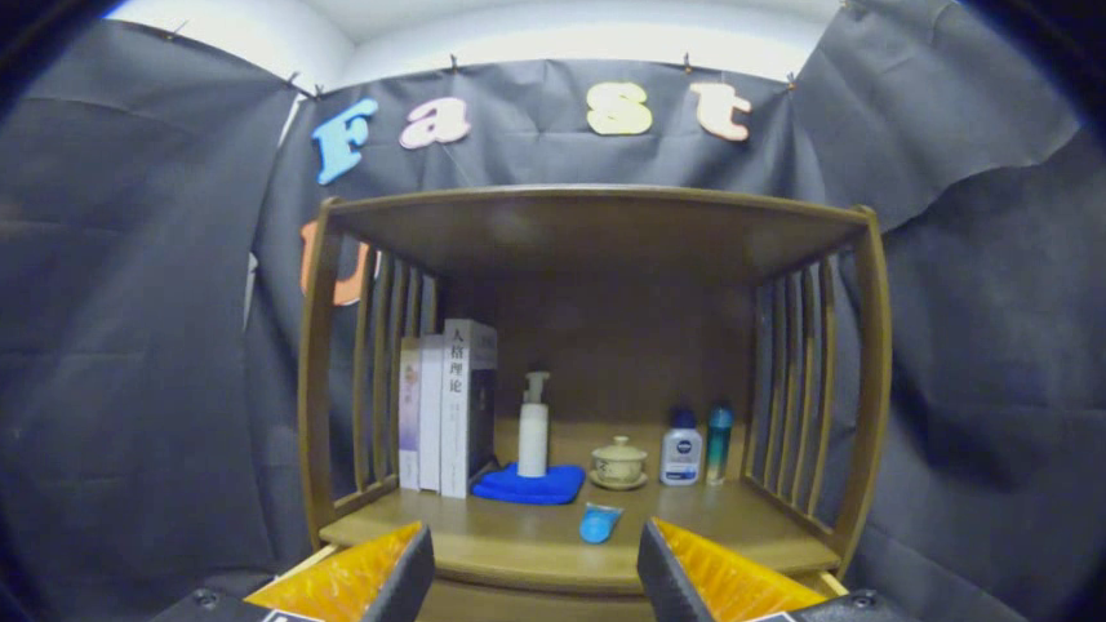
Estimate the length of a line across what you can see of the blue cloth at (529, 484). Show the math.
Physical size ~ 13.9 cm
Edge pixels: (478, 482), (581, 486)
Size in pixels = sqrt((581 - 478)**2 + (486 - 482)**2) = 103 px
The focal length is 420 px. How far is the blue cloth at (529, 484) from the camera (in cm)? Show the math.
Depth = focal length * physical size / size in pixels = 420 * 13.9 / 103 = 56.7 cm
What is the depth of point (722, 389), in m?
0.626
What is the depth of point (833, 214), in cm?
29.8
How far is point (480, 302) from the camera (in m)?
0.670
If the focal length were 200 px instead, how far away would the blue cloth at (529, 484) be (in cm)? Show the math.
Depth = focal length * physical size / size in pixels = 200 * 13.9 / 103 = 27.0 cm
